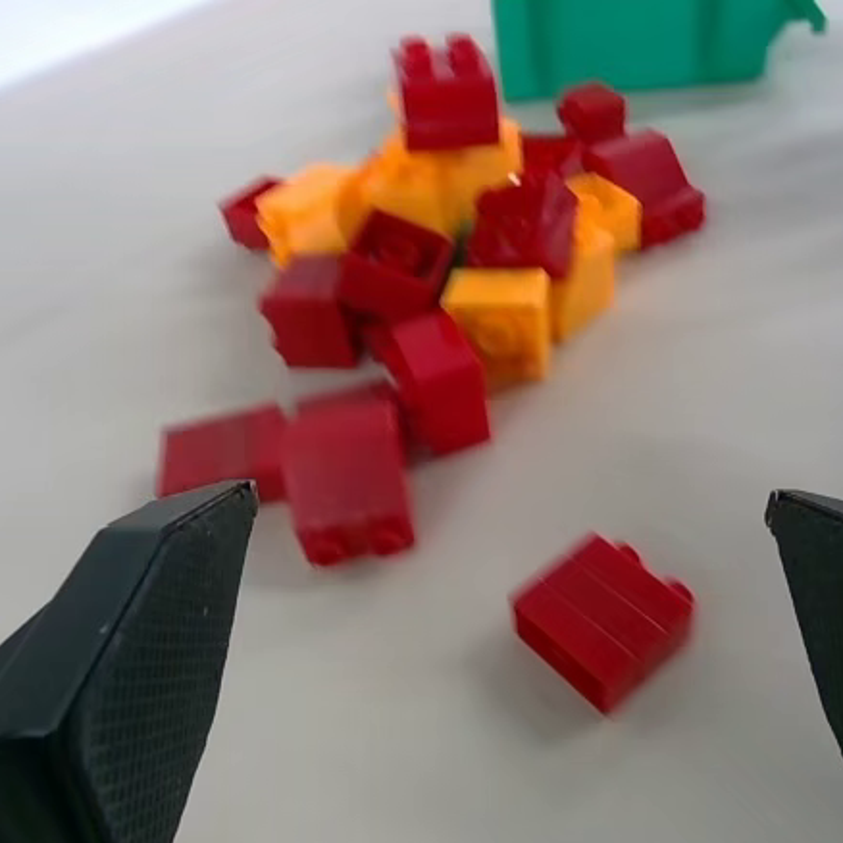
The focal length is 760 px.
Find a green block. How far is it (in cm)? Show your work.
Pixel: (557, 43)
Edges: (499, 50), (766, 50)
Span in the image = 766 - 499 = 267 px
True span ≈ 13.4 cm
Distance from the camera = focal length · true span / span in the image = 760 · 13.4 / 267 = 38.1 cm
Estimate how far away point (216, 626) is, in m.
0.09
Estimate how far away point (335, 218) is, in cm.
28.1
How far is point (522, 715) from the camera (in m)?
0.17
